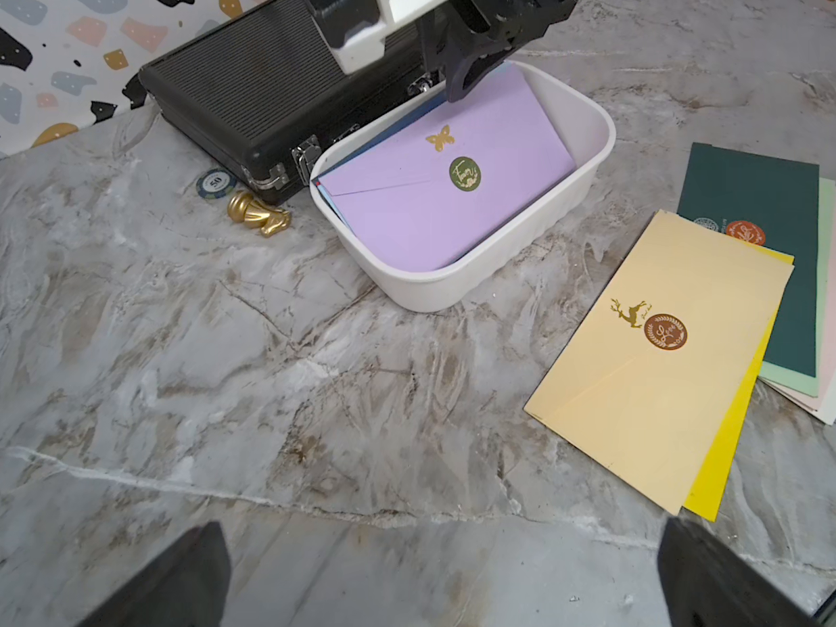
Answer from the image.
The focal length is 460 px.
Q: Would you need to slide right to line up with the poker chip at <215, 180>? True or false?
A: false
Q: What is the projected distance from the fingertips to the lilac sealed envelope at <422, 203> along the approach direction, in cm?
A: 28.9
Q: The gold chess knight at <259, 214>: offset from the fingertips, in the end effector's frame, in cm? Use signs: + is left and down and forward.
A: 16.4, 4.0, 32.8
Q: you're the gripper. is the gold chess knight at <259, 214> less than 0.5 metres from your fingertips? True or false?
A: true
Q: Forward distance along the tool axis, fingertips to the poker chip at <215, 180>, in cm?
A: 37.8
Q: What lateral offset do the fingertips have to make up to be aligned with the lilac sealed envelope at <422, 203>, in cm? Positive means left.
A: 1.7
